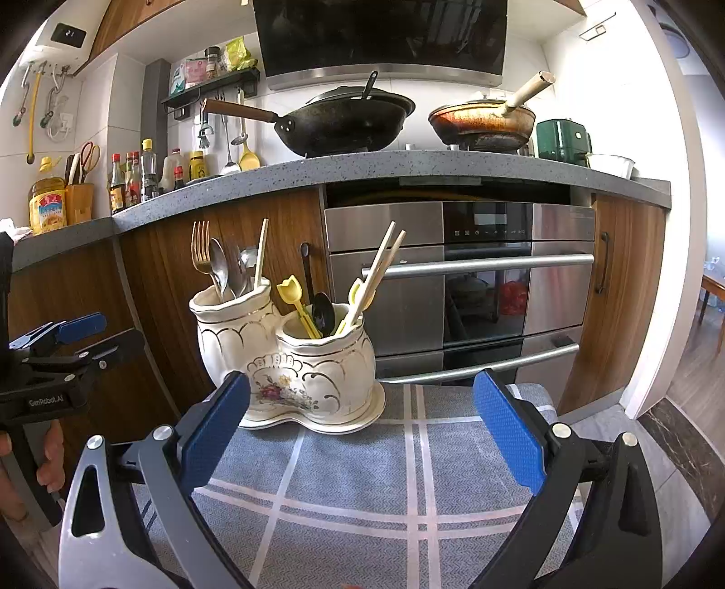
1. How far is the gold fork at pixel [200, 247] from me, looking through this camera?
Approximately 27.4 centimeters
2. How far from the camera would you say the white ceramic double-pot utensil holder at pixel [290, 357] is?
Approximately 22.9 centimeters
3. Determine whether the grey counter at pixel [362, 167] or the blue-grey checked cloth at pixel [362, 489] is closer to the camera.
The blue-grey checked cloth
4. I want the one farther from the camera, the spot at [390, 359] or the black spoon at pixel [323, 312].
The spot at [390, 359]
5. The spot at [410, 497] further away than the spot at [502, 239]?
No
